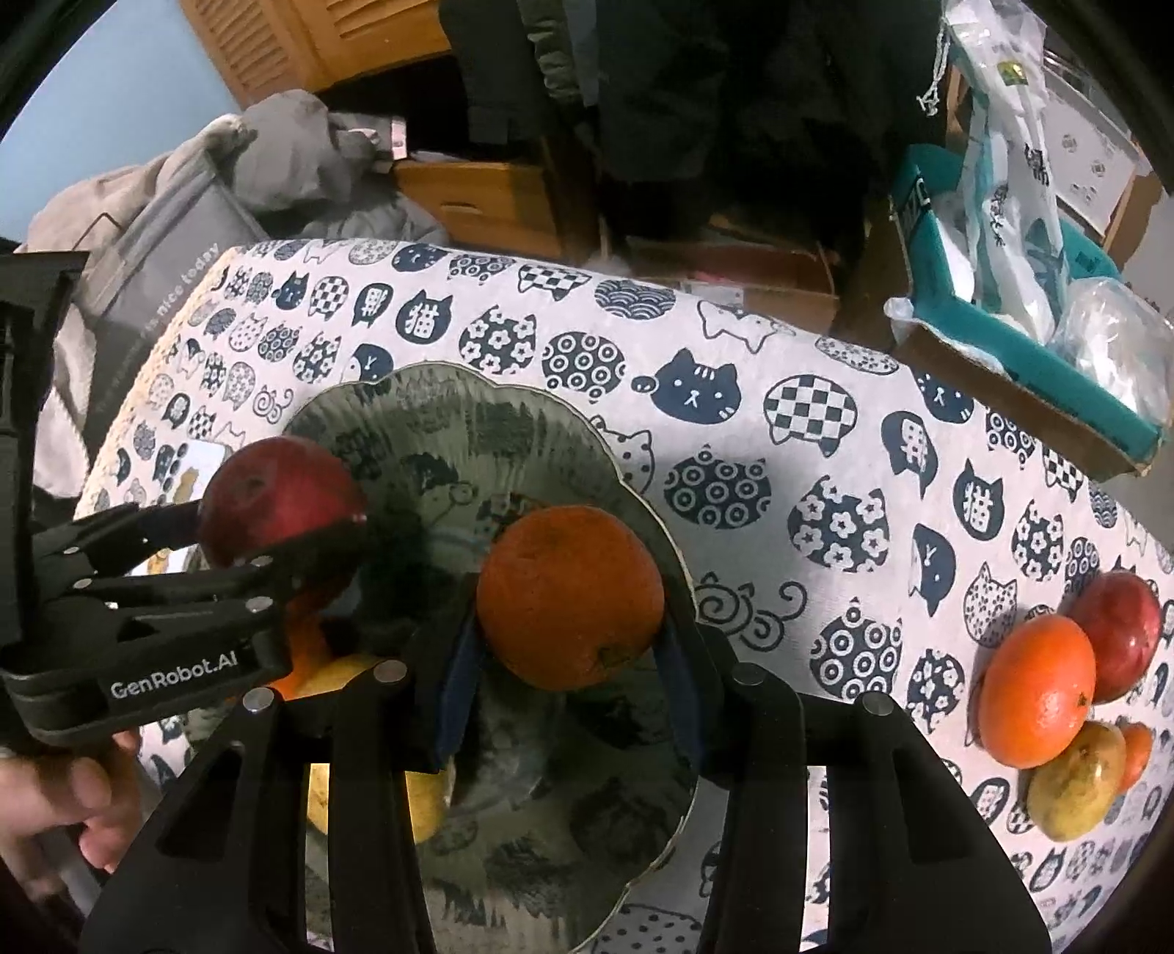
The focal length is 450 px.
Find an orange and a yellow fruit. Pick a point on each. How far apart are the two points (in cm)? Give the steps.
Orange: at (569, 588), depth ~ 9.1 cm
Yellow fruit: at (430, 793), depth ~ 11.6 cm
Offset across the image ~ 9.2 cm
Depth offset = 11.6 - 9.1 = 2.5 cm
Total distance = sqrt(offset across the image**2 + depth offset**2) = sqrt(9.2**2 + 2.5**2) = 9.5 cm
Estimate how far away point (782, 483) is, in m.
0.159
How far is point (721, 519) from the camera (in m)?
0.163
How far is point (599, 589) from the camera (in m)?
0.091
